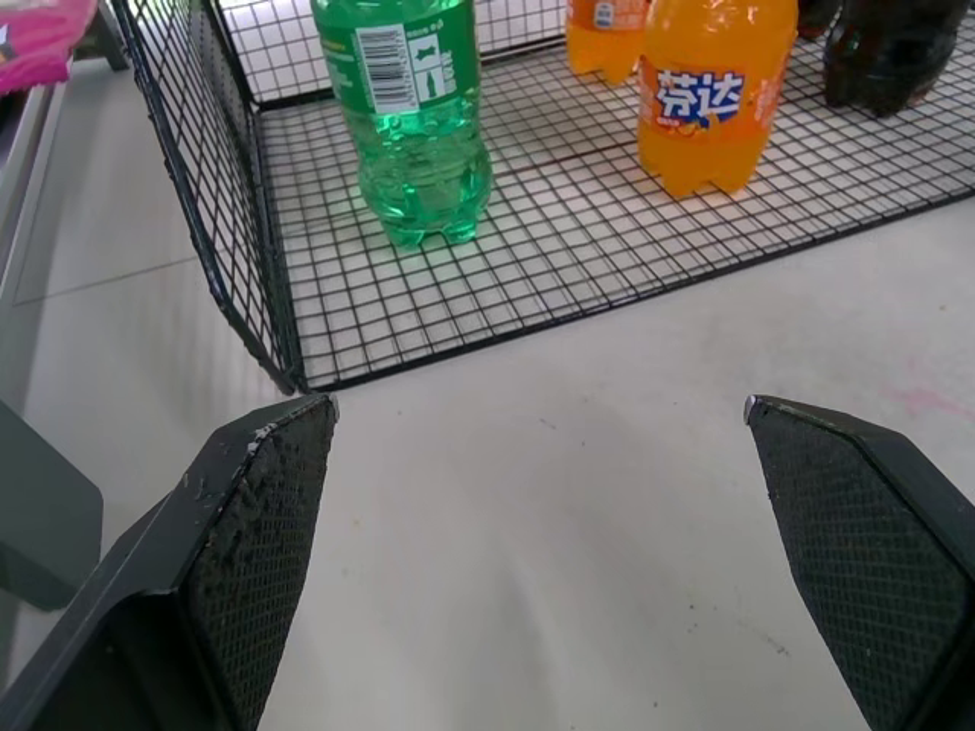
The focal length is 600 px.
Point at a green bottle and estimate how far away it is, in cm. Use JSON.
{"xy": [401, 57], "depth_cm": 22.9}
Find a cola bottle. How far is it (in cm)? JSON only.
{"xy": [888, 46], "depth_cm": 30.0}
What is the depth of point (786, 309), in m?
0.242
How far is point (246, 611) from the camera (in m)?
0.067
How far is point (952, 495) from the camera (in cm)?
6.6
